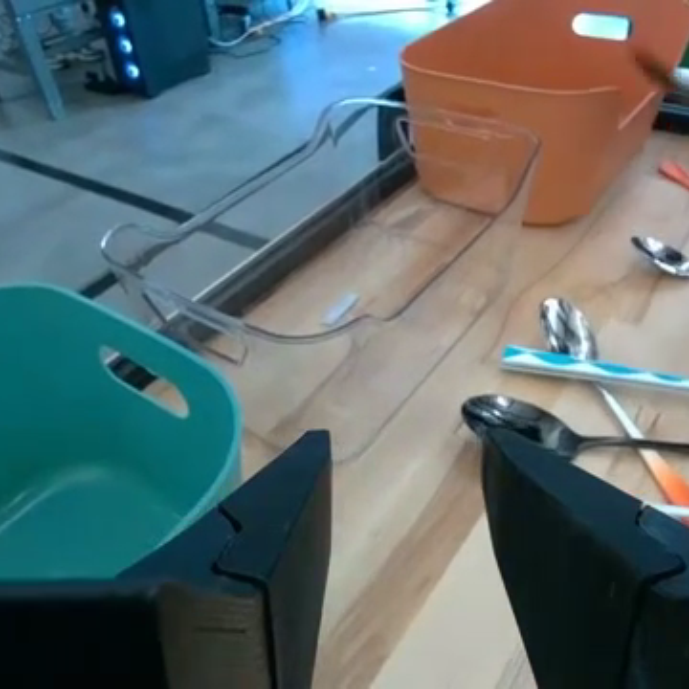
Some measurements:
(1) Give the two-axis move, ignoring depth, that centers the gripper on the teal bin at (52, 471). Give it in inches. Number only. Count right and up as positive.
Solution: [-7.0, -5.0]
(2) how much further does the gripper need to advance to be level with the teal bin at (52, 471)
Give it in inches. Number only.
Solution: 8.1
